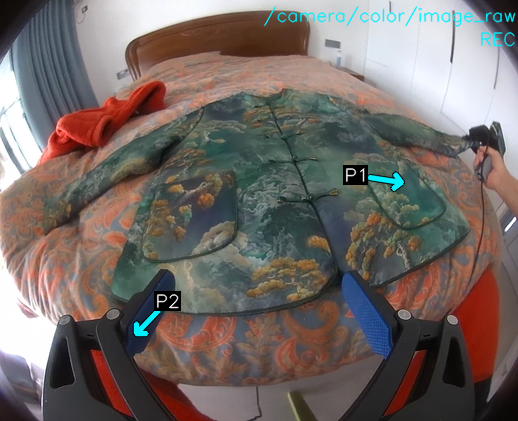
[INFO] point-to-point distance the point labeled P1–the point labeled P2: 372 mm
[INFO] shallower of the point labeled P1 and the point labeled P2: The point labeled P2
